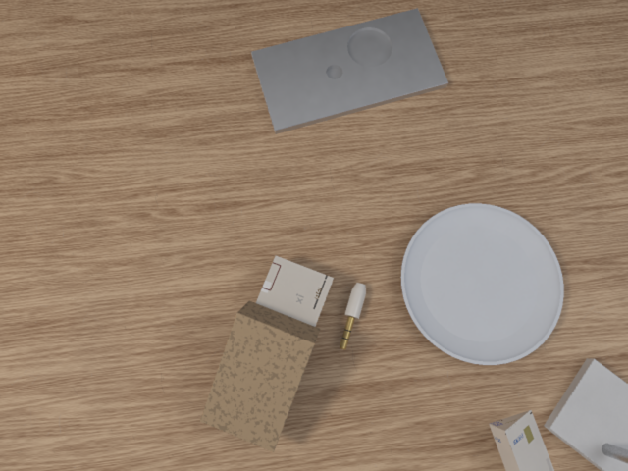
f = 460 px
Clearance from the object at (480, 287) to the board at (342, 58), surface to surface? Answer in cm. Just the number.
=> 12.5
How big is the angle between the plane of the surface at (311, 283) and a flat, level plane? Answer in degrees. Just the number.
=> 0
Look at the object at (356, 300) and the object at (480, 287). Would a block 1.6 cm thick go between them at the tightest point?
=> Yes
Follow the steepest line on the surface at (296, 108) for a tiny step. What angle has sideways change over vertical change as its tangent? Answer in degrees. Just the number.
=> 90
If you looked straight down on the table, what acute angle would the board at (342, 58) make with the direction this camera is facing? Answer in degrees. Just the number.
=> 74
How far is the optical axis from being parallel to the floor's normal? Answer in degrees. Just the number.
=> 13
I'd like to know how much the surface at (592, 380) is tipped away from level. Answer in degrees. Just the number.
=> 0
